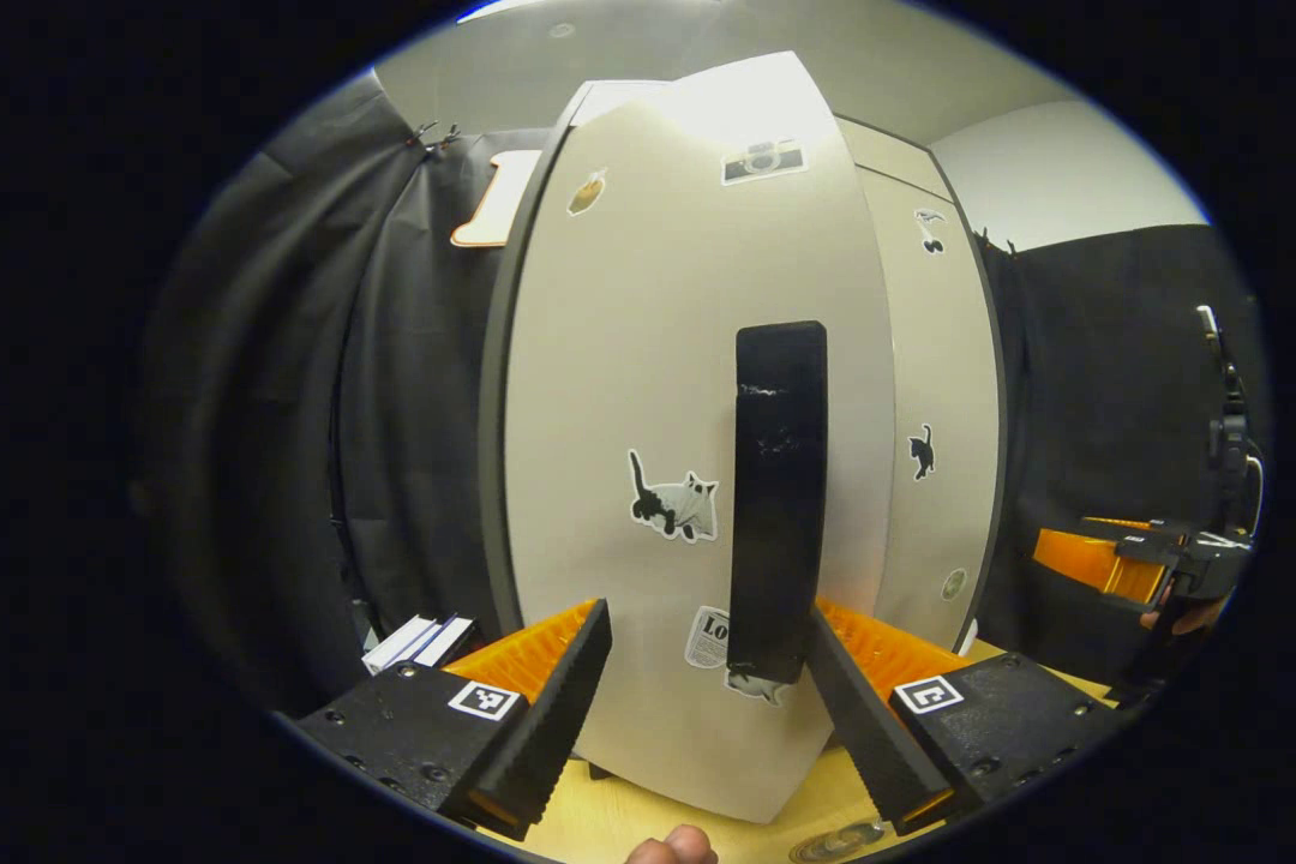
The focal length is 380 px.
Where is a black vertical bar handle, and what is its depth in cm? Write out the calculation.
Position in the image: (783, 349)
Endpoints: (735, 499), (825, 502)
Apparent size = sqrt((825 - 735)^2 + (502 - 499)^2) = 90 px
True size: about 3.0 cm
Depth = focal length * true size / apparent size = 380 * 3.0 / 90 = 12.7 cm
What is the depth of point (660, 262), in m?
0.176
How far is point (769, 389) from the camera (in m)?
0.122
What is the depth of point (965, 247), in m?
0.337
